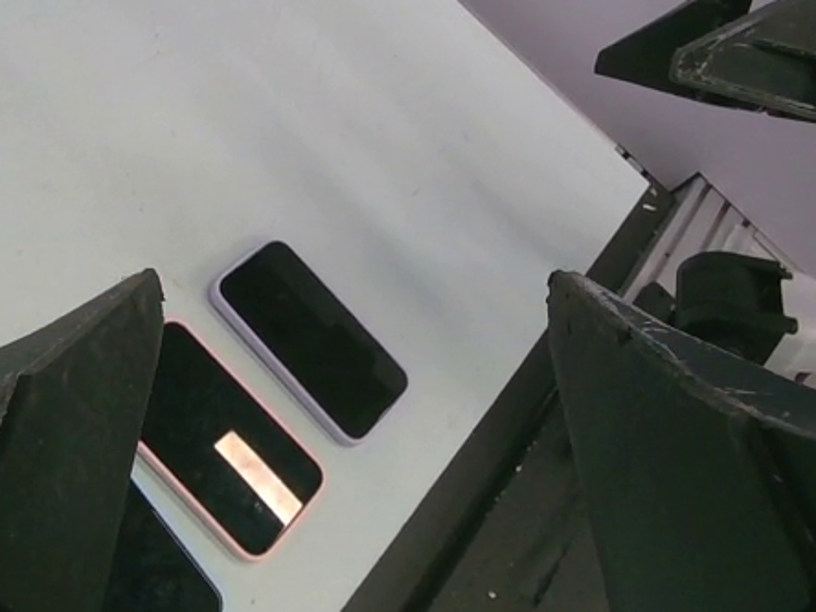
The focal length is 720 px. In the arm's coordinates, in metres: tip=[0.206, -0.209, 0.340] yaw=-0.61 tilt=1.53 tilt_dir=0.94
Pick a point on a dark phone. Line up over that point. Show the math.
Dark phone: pixel (160, 598)
Going straight down, the gripper lands at: (121, 568)
Error right in the image ≈ 0.023 m
Error up in the image ≈ -0.015 m
Image right, in the arm's axes = (cos(yaw), sin(yaw)) = (cos(-0.61), sin(-0.61)) = (0.820, -0.573)
Image up, in the arm's axes = (-sin(yaw), cos(yaw)) = (0.573, 0.820)
Move = error right × image right + error up × image up = 0.023 × (0.820, -0.573) + (-0.015) × (0.573, 0.820) = (0.010, -0.025) m
Goal = tip + move = (0.206, -0.209) + (0.010, -0.025) = (0.216, -0.234) m
Distance to move = √(0.010² + (-0.025)²) = 0.027 m
Lined up before moving (within 0.02 m)? 0.027 ≥ 0.02, so no
